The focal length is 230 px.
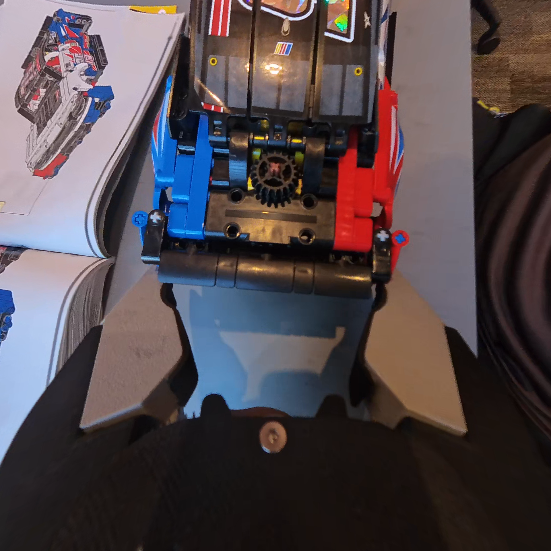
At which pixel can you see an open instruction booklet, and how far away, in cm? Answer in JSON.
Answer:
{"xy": [74, 119], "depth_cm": 21.3}

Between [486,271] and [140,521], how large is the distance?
0.295 meters

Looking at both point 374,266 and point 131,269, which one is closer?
point 374,266

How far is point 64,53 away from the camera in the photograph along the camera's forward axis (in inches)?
9.13

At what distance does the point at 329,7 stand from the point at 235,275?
0.378ft

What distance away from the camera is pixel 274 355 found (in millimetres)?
177

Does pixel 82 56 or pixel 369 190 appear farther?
pixel 82 56

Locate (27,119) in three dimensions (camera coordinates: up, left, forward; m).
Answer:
(0.148, 0.235, 0.219)

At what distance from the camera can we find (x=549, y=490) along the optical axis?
46mm

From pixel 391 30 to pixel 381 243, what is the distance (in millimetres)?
219

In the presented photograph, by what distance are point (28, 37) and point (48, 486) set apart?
15.81 inches

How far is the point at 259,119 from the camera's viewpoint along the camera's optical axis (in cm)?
9.3

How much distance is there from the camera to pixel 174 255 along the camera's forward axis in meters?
0.098

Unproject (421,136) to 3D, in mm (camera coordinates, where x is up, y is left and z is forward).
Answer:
(115, -121, 192)

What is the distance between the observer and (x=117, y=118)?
0.669 feet

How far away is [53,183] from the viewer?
7.43 inches

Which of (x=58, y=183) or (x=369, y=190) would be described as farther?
(x=58, y=183)

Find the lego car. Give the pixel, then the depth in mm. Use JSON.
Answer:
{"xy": [274, 166], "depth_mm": 93}

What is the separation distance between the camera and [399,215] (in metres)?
0.184
